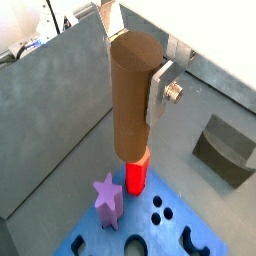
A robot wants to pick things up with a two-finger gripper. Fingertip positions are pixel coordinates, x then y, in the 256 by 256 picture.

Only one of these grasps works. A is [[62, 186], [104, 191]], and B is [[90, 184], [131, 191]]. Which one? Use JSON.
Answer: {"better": "B", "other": "finger_hits_object"}

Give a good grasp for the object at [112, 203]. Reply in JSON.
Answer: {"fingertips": [[89, 207], [127, 191]]}

